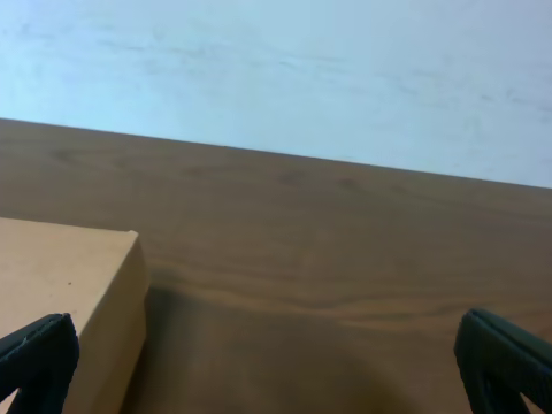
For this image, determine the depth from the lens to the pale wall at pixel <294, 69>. 55.0 cm
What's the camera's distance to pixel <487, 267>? 41.9 cm
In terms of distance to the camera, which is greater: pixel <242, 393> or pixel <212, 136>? pixel <212, 136>
